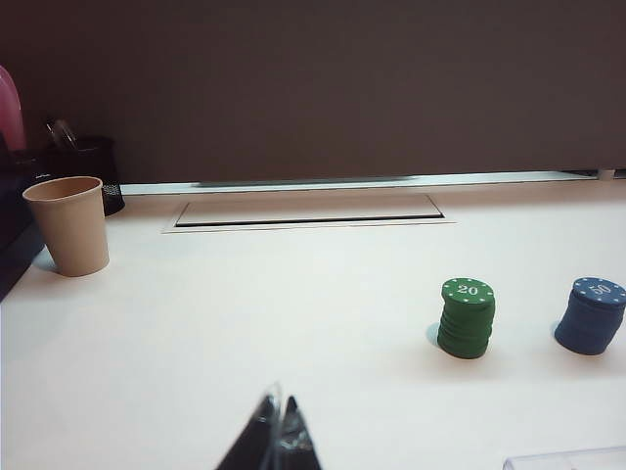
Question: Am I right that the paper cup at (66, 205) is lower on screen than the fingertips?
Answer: No.

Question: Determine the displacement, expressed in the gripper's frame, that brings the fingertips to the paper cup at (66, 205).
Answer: Move the gripper 24.1 cm to the left, 10.4 cm down and 32.6 cm forward.

